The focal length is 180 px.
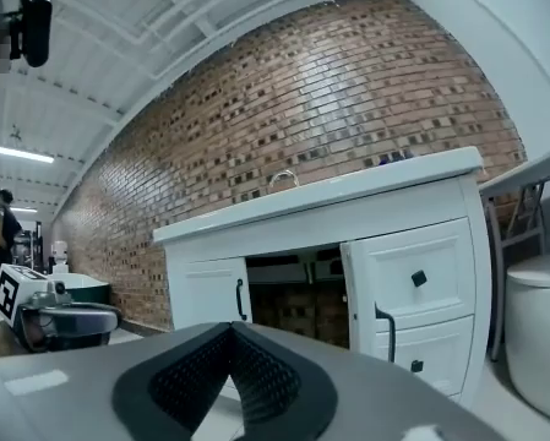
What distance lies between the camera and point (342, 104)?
2.955 feet

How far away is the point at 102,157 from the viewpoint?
1.96m

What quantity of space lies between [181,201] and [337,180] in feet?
3.80

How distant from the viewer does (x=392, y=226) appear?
397 millimetres

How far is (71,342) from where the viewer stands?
119mm

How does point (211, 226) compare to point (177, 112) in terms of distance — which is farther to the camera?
point (177, 112)

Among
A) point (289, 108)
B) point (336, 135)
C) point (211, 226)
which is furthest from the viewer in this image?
point (289, 108)

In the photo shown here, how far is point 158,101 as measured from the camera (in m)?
1.52

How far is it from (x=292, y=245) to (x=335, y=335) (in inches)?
23.36

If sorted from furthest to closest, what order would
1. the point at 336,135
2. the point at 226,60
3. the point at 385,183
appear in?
the point at 226,60
the point at 336,135
the point at 385,183

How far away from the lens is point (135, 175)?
1515mm

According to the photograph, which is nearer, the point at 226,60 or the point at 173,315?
the point at 173,315

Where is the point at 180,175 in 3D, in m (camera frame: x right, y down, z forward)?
(-0.701, -0.354, 1.267)

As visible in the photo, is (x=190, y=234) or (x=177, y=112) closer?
(x=190, y=234)

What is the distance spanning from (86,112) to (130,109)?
0.65 m

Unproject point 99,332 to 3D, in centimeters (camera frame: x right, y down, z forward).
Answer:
(-19.5, 13.1, 13.0)

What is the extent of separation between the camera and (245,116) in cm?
110.7

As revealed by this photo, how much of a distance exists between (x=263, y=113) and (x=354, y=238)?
3.178 feet

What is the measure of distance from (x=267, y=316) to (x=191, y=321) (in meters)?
0.43

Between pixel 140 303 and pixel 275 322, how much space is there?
1380mm

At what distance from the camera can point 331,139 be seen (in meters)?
0.91

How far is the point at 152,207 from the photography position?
4.475 feet

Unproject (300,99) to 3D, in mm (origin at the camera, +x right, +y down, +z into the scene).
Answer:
(170, -685, 986)
